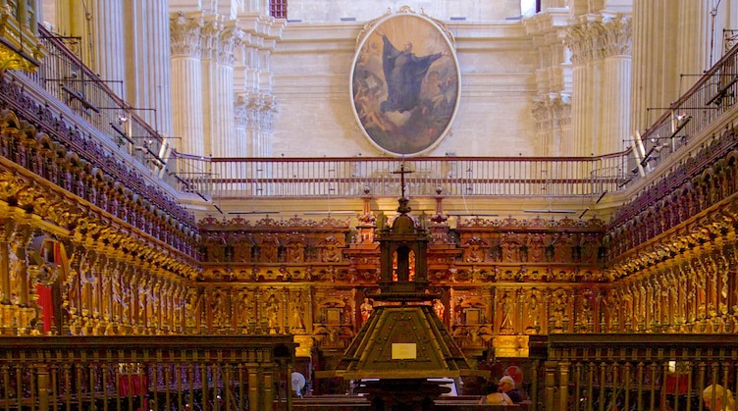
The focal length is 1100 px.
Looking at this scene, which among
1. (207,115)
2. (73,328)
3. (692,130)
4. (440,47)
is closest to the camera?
(73,328)

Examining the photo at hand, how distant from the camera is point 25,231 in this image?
1358 centimetres

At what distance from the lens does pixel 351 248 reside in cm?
2312

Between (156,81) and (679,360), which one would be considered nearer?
(679,360)

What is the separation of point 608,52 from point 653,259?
15.5 m

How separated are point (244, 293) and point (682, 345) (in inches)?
677

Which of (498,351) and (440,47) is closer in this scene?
(498,351)

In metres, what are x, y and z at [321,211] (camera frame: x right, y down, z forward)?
(-1.14, 0.14, 26.41)

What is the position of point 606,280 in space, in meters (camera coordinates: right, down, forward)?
(5.04, 1.59, 23.23)

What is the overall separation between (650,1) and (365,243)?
837 cm

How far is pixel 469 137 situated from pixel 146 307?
26.9 metres

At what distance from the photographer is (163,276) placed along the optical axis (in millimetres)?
20899

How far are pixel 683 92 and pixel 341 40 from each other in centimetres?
2424

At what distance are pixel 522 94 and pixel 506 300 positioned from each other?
2292cm

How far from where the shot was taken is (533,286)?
2337cm

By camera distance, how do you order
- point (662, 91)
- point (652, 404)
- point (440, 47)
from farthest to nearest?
1. point (440, 47)
2. point (662, 91)
3. point (652, 404)

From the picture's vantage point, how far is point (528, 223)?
23.7 meters

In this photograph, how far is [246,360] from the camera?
728 centimetres

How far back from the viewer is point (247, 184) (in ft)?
111

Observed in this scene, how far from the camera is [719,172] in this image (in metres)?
14.3

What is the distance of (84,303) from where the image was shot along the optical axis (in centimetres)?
1588

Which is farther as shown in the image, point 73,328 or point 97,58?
point 97,58

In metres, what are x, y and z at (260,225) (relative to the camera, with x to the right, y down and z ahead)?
(-2.34, 0.43, 23.89)
